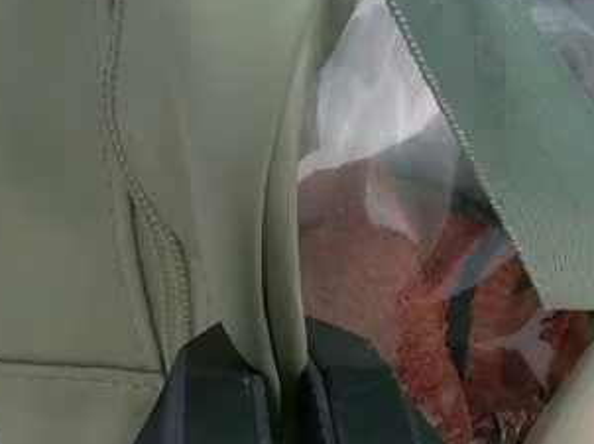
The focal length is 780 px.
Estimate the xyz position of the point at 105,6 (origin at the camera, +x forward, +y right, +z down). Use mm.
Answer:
(105, -26, -29)

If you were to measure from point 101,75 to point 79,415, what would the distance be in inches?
2.50

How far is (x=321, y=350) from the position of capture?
3.15 inches

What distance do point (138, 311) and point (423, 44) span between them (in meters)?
0.058

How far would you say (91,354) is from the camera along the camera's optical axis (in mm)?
130

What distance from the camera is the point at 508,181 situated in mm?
108

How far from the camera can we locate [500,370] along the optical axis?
0.190m

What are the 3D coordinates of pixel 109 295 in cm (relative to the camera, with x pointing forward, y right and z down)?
(12.3, -3.0, 1.2)

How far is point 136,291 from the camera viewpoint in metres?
0.119

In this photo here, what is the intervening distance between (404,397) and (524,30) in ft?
0.180

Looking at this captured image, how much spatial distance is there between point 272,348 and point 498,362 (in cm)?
12.1

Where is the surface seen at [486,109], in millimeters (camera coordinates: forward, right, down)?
(104, 24, -14)

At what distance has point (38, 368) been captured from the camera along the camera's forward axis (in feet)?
0.441

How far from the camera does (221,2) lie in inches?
3.15

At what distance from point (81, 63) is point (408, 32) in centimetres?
4.5

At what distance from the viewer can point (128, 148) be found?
0.349 feet

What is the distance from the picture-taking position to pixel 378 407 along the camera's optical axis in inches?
2.83

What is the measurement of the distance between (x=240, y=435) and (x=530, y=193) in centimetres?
5.9
